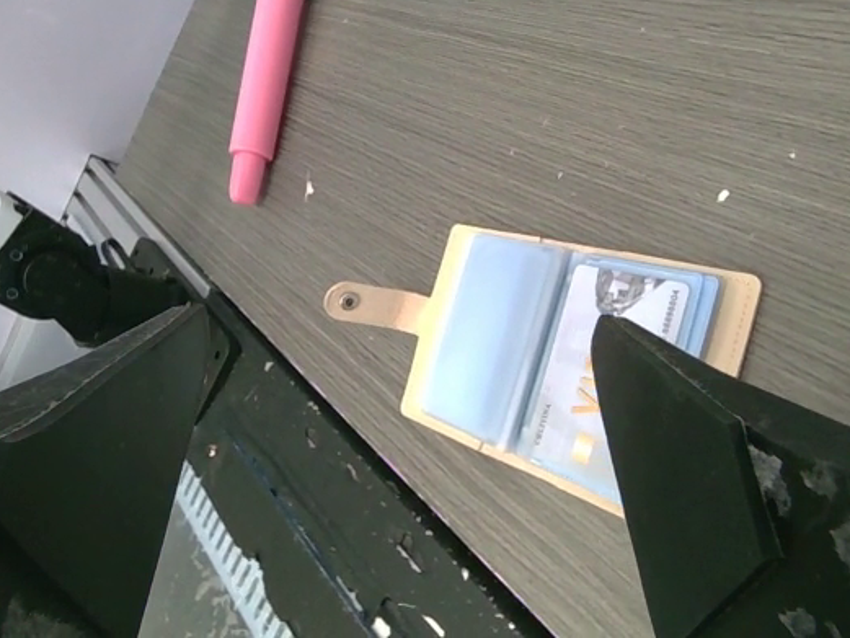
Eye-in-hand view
**Question:** Which image direction, right or left, takes a centred tool toward the credit card at [568, 379]?
**Answer:** right

**Question:** After exchanging the two side halves of this picture, would the right half contain the credit card at [568, 379]?
**Answer:** no

